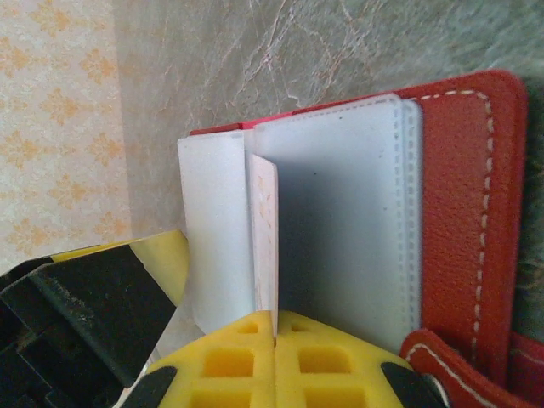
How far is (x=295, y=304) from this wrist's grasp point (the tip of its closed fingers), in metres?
0.010

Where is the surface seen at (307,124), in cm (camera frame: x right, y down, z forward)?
(0.8, -2.0, 8.7)

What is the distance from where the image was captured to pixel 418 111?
2.40 inches

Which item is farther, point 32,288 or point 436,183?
point 32,288

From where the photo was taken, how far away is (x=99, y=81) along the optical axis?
0.576 m

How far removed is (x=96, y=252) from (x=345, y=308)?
0.105 meters

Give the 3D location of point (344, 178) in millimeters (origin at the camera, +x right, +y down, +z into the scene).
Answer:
(16, -5, 78)

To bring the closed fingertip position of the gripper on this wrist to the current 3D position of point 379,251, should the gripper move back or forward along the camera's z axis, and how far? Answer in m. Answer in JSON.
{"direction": "back", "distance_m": 0.021}

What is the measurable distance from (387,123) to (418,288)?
34 mm

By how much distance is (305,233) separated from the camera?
0.093 m

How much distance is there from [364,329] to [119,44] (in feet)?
1.878

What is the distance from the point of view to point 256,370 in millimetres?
63

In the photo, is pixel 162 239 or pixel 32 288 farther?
pixel 162 239

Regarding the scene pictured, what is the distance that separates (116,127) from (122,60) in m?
0.137

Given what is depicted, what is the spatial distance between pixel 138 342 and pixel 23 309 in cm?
4.3

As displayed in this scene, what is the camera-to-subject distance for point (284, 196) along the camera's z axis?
0.099m

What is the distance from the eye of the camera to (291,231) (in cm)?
9.8

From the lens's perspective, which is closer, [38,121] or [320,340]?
[320,340]

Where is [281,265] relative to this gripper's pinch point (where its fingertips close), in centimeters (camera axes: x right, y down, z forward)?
(0.2, -1.5, 1.1)

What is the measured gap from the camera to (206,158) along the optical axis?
142 millimetres

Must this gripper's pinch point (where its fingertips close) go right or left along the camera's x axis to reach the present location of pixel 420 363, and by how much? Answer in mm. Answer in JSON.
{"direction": "right", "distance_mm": 27}

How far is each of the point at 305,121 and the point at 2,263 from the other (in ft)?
2.102

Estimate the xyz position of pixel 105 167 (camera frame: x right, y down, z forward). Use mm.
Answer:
(-302, -59, 589)

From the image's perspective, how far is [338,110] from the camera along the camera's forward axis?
0.077 meters

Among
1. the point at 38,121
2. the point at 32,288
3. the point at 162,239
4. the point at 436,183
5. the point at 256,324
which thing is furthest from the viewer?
the point at 38,121

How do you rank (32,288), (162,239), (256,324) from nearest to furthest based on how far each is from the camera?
(256,324), (32,288), (162,239)

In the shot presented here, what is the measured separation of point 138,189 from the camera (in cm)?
45.8
